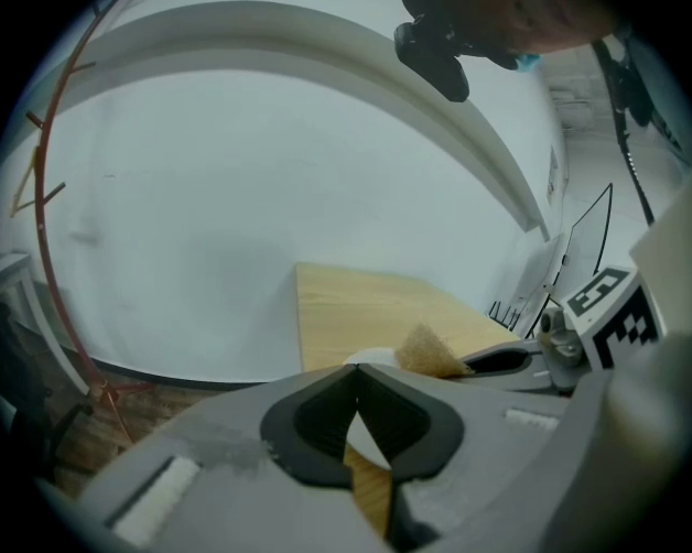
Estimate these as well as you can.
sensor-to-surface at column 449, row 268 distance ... 73.8 cm.
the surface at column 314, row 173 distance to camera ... 42.9 cm.
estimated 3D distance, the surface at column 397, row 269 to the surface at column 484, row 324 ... 36.4 cm.
